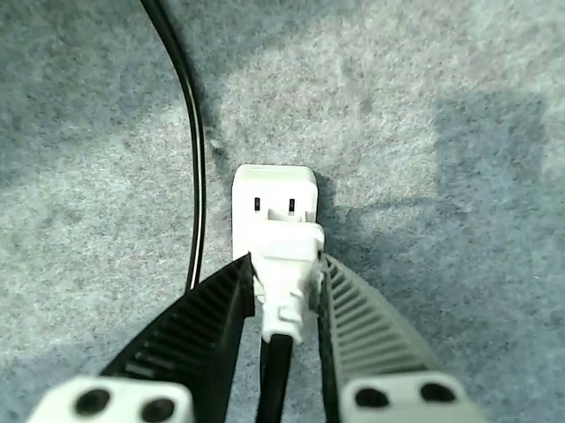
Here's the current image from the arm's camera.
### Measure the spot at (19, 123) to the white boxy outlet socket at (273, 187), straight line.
9.5 cm

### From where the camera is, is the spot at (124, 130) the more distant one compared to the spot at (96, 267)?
no

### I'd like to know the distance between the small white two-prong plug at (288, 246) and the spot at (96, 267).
9.4 cm

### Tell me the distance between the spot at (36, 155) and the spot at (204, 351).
11.0 cm

